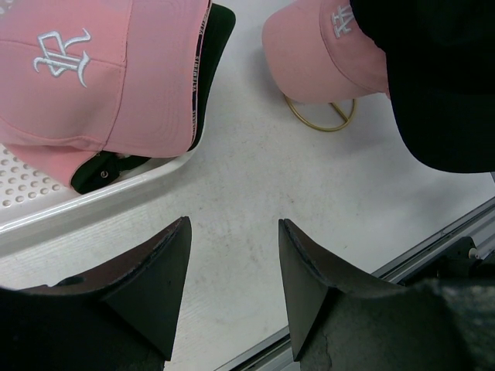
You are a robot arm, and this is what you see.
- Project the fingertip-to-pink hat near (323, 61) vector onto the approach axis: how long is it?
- 26.3 cm
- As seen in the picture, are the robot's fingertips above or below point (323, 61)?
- below
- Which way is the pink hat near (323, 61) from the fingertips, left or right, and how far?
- right 9.3 cm
